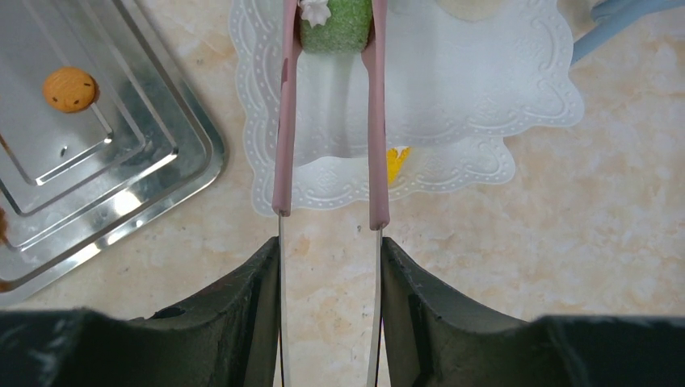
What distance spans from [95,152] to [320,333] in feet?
0.894

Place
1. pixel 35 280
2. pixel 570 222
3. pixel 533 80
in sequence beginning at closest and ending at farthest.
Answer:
pixel 533 80, pixel 35 280, pixel 570 222

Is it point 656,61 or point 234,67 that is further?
point 656,61

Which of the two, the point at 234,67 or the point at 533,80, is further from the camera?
the point at 234,67

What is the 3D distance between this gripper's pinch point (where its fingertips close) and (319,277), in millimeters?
195

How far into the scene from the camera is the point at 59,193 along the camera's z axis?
322 millimetres

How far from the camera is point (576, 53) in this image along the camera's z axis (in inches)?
10.54

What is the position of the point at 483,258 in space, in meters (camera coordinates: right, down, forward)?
(0.140, 0.062, 0.346)

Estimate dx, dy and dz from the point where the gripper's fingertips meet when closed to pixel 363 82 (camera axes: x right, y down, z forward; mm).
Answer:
(16, -88, 57)

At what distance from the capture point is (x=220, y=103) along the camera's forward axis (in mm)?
336

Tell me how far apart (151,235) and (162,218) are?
19 mm

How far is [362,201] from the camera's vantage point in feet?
1.115

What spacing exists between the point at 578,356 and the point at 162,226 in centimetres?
35.2

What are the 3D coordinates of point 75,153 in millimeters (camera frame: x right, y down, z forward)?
(-251, -40, 324)

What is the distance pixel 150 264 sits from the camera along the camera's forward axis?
1.065 feet

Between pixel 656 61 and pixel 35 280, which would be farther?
pixel 656 61

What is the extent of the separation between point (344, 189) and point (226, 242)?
122 mm

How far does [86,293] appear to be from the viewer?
31.9cm

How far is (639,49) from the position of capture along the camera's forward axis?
1.214ft

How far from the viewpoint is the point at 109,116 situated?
32.8cm

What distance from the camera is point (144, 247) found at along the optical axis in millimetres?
325

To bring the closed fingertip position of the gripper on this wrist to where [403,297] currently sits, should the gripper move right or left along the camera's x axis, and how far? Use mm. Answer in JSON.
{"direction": "right", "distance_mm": 21}

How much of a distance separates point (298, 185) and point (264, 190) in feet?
0.106

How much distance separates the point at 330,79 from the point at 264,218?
0.562 feet

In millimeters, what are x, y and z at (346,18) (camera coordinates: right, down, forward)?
(2, -87, 169)

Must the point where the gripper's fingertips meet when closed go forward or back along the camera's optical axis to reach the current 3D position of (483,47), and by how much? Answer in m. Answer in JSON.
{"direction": "forward", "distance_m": 0.060}

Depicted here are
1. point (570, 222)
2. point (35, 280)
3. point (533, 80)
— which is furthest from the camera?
point (570, 222)
